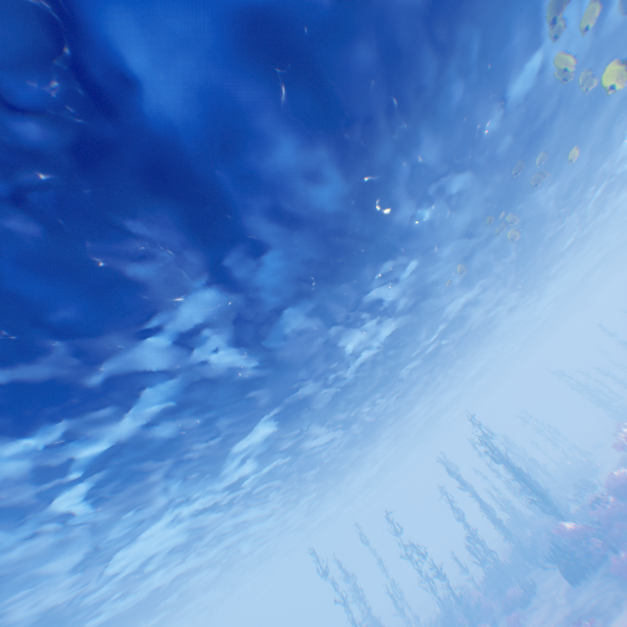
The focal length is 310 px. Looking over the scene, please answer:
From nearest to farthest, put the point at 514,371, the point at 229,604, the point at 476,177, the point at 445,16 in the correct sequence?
1. the point at 445,16
2. the point at 476,177
3. the point at 229,604
4. the point at 514,371

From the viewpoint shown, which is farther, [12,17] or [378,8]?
[378,8]

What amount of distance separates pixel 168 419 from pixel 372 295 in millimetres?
8753

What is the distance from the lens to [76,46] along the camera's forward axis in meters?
4.20

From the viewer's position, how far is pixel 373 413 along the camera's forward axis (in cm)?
2456

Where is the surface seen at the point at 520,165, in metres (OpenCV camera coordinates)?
(7.44, -5.33, 11.25)

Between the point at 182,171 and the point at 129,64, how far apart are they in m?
1.66

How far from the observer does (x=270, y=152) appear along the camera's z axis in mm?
6598

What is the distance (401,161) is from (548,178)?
10.7 metres

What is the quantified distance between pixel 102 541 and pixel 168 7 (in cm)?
1813

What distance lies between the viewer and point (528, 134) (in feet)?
37.8

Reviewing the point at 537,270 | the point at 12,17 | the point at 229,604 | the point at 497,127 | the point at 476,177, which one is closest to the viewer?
the point at 12,17

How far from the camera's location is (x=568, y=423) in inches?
2562

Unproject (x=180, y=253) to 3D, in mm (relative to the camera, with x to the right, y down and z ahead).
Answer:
(-2936, -1333, 6934)

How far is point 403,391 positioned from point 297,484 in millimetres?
11443

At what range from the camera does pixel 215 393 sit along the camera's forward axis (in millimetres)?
11047

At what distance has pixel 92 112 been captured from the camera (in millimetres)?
4695

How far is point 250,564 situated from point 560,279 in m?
46.8

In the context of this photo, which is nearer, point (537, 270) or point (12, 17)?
point (12, 17)

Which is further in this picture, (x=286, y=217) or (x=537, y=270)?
(x=537, y=270)

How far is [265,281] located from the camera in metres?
8.93

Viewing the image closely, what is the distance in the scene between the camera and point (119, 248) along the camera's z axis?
20.2 ft

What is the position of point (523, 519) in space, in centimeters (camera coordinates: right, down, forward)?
(1762, 1729, 2628)
